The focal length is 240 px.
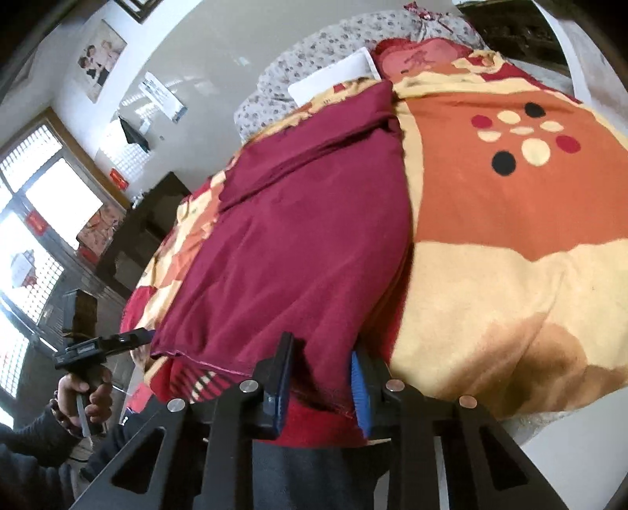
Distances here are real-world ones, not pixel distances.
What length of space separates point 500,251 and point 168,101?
6.816 feet

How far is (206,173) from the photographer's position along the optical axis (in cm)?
170.7

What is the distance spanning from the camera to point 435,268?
139mm

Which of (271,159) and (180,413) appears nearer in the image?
(180,413)

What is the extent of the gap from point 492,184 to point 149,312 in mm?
557

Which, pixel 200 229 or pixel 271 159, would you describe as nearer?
pixel 271 159

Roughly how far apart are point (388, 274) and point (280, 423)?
0.105 meters

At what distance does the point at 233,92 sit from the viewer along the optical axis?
1171 mm

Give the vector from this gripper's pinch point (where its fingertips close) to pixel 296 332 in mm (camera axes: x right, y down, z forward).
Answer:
(-12, -6, 4)

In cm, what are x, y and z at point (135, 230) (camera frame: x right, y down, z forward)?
(-135.2, -36.1, 143.3)

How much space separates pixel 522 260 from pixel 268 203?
30.4cm

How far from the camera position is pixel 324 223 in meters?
0.214

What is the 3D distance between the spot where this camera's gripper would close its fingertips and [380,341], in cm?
3.6

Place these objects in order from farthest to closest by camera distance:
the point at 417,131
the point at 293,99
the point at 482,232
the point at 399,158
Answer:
1. the point at 293,99
2. the point at 417,131
3. the point at 399,158
4. the point at 482,232

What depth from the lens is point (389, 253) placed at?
148 millimetres

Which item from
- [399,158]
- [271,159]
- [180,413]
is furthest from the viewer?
[271,159]

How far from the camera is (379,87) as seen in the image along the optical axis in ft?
0.983

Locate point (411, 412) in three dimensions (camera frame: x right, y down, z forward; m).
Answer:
(0.030, 0.042, 0.063)

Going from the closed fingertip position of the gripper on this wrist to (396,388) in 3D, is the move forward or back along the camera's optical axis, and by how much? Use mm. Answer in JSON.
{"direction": "back", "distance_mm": 55}

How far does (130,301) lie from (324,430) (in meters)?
0.587

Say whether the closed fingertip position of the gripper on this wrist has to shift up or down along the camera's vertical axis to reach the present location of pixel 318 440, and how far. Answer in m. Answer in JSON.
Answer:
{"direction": "down", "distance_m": 0.057}

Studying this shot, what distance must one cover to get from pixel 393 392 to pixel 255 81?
1685 millimetres

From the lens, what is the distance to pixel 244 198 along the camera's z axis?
40.5cm

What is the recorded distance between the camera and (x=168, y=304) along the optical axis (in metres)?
0.356

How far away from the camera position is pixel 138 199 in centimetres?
157.8

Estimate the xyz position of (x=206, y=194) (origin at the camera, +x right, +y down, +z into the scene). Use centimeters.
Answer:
(-30.6, -23.6, 60.7)

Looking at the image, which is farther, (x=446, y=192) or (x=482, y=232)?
(x=446, y=192)
